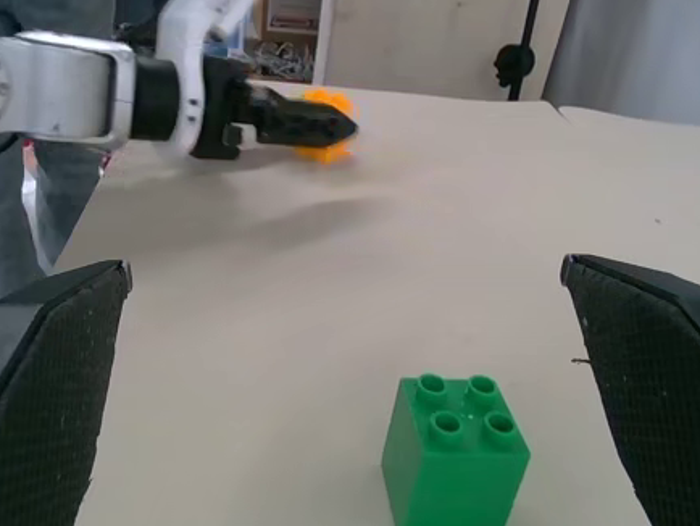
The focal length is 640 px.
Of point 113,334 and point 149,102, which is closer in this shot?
point 113,334

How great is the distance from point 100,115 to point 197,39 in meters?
0.072

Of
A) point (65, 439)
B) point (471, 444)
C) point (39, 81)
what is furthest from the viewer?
point (39, 81)

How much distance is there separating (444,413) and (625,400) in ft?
0.338

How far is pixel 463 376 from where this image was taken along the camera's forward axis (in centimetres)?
26.7

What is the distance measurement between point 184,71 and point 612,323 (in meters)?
0.318

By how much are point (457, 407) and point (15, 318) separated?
5.82 inches

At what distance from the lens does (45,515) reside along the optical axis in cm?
7.0

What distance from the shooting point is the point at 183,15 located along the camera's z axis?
359 millimetres

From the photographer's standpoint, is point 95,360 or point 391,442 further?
point 391,442

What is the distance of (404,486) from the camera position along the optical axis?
19.6cm

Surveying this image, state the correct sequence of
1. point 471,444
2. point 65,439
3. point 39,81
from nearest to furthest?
1. point 65,439
2. point 471,444
3. point 39,81

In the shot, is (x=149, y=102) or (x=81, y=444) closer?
(x=81, y=444)

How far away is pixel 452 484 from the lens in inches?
7.32

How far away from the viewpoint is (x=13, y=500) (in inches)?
2.44

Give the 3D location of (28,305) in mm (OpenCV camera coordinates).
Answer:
(-39, 5, 75)

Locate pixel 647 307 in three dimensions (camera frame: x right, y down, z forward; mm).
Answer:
(38, 6, 82)

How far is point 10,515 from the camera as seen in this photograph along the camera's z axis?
0.202 ft

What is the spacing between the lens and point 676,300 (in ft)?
0.256

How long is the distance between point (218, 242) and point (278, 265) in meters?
0.038

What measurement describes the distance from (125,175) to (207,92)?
80mm

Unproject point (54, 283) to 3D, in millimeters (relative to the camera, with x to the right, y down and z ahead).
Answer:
(-40, 3, 84)

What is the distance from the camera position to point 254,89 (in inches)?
15.50
